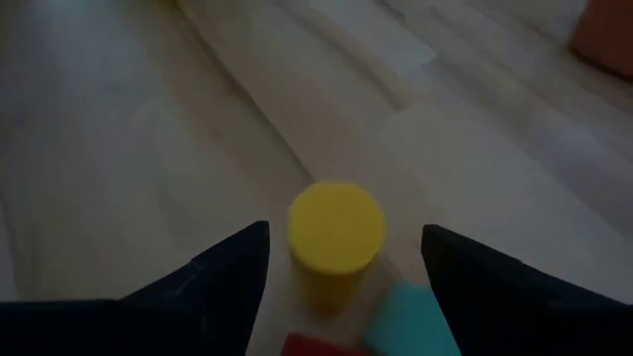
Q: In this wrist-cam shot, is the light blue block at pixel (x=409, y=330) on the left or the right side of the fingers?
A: right
